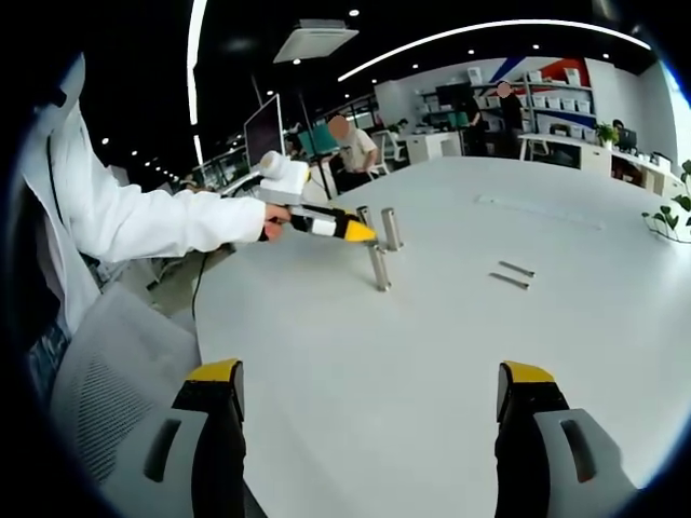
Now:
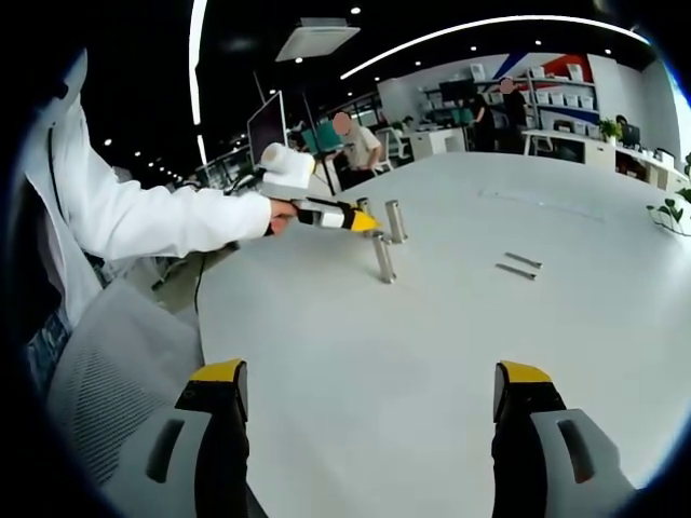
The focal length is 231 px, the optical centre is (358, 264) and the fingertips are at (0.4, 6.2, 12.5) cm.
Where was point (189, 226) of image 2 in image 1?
[188, 227]
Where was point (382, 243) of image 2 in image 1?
[378, 252]
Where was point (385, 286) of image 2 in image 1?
[380, 294]
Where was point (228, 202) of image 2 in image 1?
[225, 204]
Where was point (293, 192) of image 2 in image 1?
[287, 198]
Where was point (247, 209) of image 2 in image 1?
[243, 212]
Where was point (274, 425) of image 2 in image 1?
[270, 427]
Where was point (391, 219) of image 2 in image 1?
[387, 227]
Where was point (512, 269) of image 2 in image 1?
[505, 277]
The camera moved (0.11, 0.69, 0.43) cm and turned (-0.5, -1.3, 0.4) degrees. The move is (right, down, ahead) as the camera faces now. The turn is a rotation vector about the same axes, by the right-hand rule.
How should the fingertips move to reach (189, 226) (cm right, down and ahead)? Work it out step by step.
Same point in image 1: (188, 227)
Lens distortion: too large to triangulate
Estimated depth: about 23.1 cm
Right of the camera: about -21.3 cm
Down from the camera: about -4.8 cm
From the fingertips = (right, down, depth) - fingertips = (-21.3, -4.8, 23.1) - (0.4, 6.2, 12.5) = (-21.7, -11.0, 10.6) cm
Between the fingers? no
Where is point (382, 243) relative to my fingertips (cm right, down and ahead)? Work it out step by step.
Same point in image 1: (378, 252)
Lens distortion: small
With the camera's turn undone = (378, 252) rotated by (0.5, 1.3, -0.4) degrees = (383, 250)
Disparity in y = 250 - 243 = 7 px, too small to triangulate
Estimated depth: about 24.4 cm
Right of the camera = (x - centre x) * depth / focal length = (382 - 358) * 24.4 / 231 = 2.5 cm
Down from the camera = (y - centre y) * depth / focal length = (243 - 264) * 24.4 / 231 = -2.2 cm
From the fingertips = (right, down, depth) - fingertips = (2.5, -2.2, 24.4) - (0.4, 6.2, 12.5) = (2.1, -8.4, 11.9) cm
Between the fingers? no
